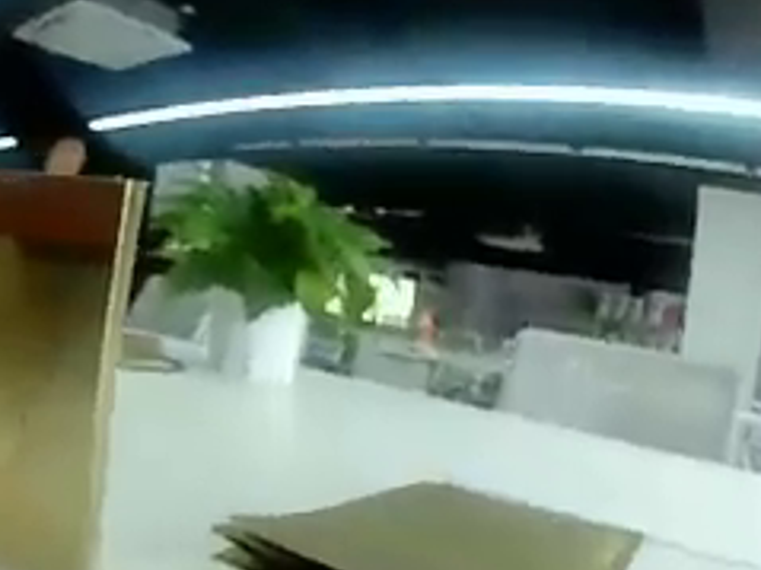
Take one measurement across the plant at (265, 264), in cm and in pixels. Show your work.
Actual size ≈ 20.8 cm
Opposite edges: (249, 317), (292, 181)
Size in pixels = √((292 - 249)² + (317 - 181)²) = 143 px
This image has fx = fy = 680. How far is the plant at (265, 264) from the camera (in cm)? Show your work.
Depth = focal length × actual size / size in pixels = 680 × 20.8 / 143 = 98.9 cm
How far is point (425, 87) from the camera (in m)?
4.08
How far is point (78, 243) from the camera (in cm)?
22.2
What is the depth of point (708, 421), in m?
1.00
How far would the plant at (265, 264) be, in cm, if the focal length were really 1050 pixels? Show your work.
Depth = focal length × actual size / size in pixels = 1050 × 20.8 / 143 = 152.7 cm
